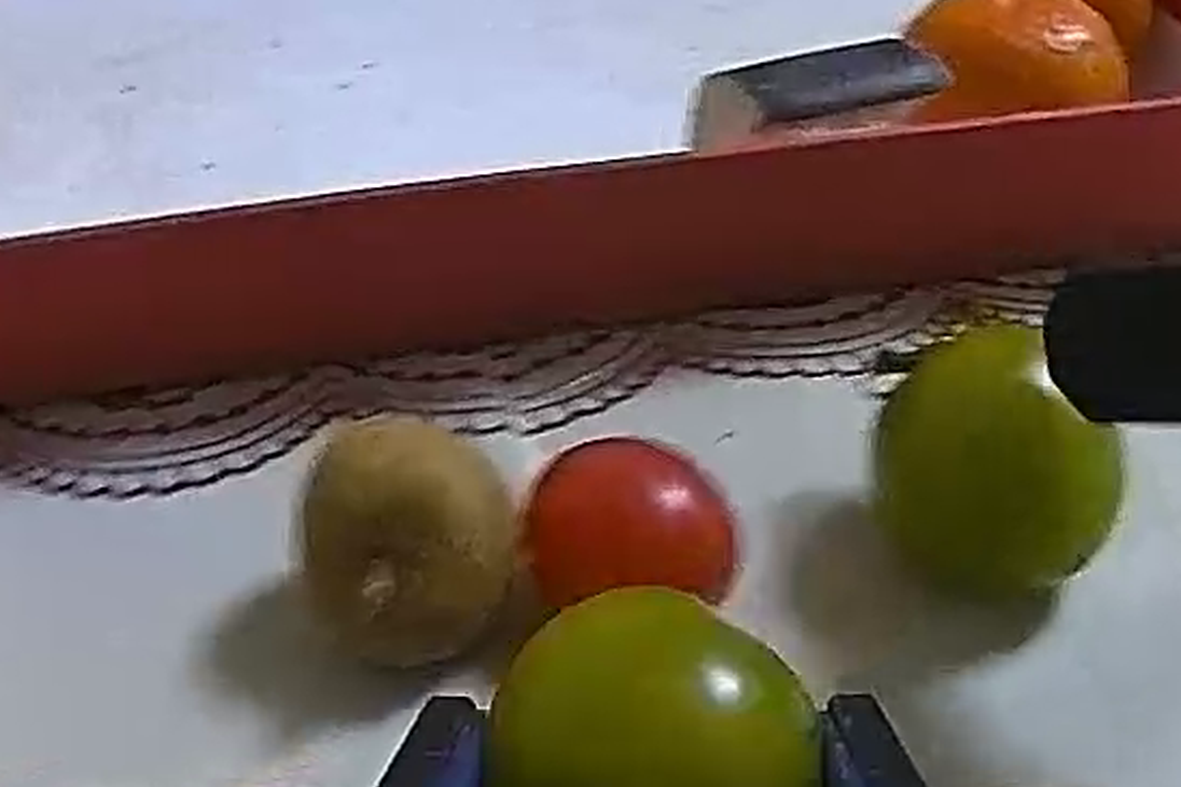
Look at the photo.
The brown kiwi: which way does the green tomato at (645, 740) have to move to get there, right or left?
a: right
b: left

b: left

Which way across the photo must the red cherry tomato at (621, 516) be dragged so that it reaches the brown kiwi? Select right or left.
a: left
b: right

a: left

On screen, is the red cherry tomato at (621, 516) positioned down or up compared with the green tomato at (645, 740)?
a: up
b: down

a: up

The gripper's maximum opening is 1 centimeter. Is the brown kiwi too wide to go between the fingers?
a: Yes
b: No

a: Yes

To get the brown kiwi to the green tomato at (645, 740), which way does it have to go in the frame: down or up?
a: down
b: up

a: down

